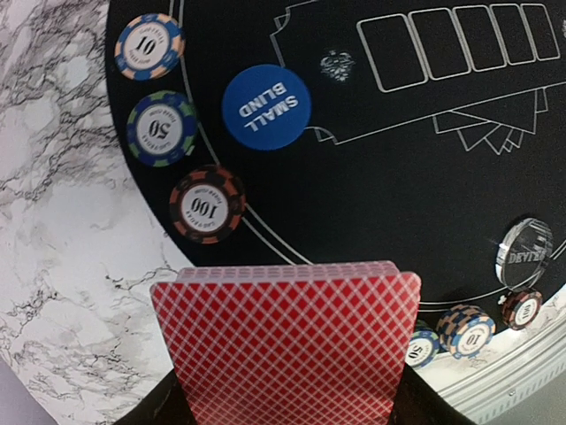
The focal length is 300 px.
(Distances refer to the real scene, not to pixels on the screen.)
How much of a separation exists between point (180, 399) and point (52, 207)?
0.18 metres

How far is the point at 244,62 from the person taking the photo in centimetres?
15.1

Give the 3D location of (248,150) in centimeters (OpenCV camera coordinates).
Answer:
(-2.2, -3.8, 16.5)

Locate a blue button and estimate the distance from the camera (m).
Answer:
(266,106), 0.155 m

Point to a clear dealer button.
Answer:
(523, 253)

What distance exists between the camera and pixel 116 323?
0.20m

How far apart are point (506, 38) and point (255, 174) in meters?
0.20

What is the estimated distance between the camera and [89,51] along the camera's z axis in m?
0.14

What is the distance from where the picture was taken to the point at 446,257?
18.8 centimetres

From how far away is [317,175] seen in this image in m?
0.17

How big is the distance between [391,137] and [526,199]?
0.13m

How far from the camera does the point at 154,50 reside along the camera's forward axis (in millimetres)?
134

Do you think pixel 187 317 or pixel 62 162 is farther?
pixel 62 162

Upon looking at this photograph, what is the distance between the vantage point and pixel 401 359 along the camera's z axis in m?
0.07

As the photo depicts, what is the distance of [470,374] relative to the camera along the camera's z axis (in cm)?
22.8

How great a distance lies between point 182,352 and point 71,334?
224mm

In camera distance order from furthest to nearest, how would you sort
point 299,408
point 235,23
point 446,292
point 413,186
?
point 446,292, point 413,186, point 235,23, point 299,408

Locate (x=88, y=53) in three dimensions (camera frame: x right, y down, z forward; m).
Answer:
(-0.131, -0.108, 0.145)

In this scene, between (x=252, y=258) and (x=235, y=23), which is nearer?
(x=235, y=23)
